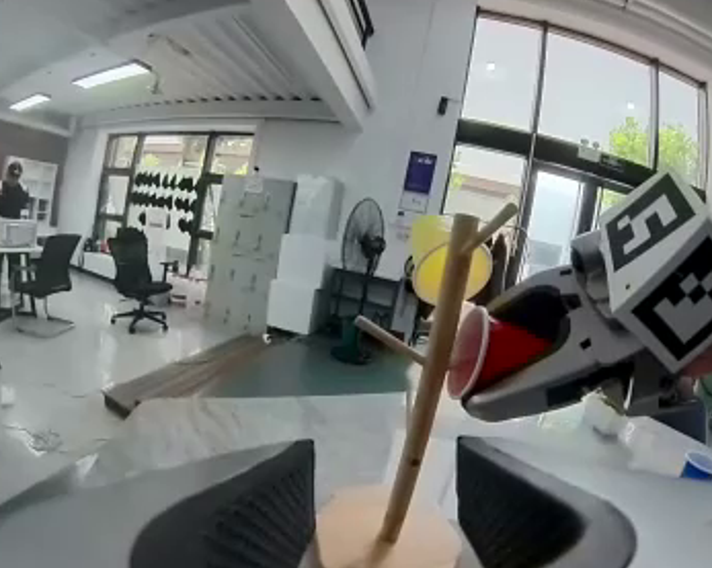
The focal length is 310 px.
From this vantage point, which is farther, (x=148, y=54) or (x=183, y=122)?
(x=183, y=122)

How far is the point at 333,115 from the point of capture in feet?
11.06

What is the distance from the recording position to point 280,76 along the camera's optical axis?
2935 millimetres

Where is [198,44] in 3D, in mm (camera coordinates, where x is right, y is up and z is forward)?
(-1494, 2202, 2301)

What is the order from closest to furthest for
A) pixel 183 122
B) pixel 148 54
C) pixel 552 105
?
pixel 148 54, pixel 552 105, pixel 183 122

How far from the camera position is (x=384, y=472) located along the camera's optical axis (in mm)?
392

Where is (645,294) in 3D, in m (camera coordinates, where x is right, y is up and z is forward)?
(0.127, -0.004, 0.103)

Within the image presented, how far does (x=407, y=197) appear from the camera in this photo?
3.31 metres

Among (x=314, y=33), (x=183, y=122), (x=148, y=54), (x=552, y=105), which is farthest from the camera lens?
(x=183, y=122)

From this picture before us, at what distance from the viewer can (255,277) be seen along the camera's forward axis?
3323 millimetres

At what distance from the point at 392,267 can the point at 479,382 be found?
3240mm

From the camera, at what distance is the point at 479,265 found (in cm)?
26.0

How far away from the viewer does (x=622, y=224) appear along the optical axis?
0.14m

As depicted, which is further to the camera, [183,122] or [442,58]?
[183,122]

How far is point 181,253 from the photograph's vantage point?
4400mm

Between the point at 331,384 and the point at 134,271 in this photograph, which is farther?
the point at 134,271

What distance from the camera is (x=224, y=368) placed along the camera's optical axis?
234.1 centimetres

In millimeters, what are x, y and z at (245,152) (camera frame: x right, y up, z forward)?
(-1547, 1810, 4027)

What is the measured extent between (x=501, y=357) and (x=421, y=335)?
141.54 inches

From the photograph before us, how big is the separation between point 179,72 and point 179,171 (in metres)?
1.70

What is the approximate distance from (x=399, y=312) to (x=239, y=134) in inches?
129.27

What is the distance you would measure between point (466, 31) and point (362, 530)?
14.852ft

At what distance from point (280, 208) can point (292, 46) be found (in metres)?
1.63
